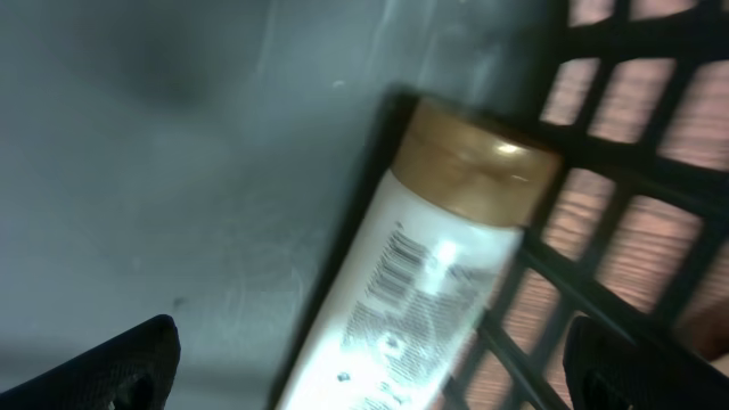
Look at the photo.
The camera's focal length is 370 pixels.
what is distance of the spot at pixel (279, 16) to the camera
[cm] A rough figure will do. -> That's 12 centimeters.
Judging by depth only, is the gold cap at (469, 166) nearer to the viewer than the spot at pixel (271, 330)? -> yes
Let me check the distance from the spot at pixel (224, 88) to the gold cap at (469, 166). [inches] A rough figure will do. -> It comes to 3 inches.
